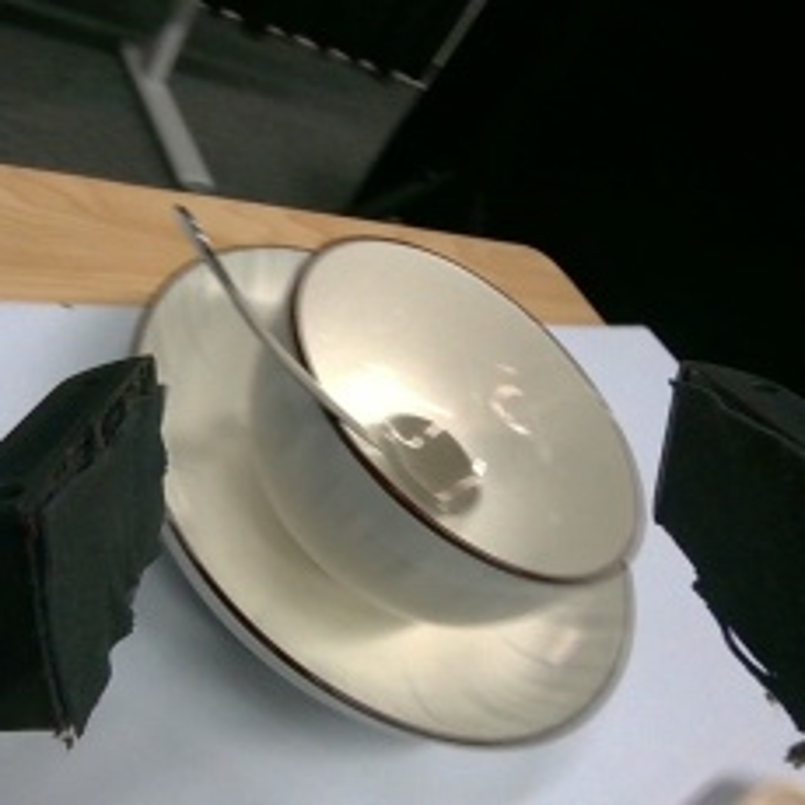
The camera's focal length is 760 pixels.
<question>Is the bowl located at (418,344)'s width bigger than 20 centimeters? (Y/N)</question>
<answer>N</answer>
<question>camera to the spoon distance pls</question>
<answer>Depth: 23.5 centimeters.</answer>
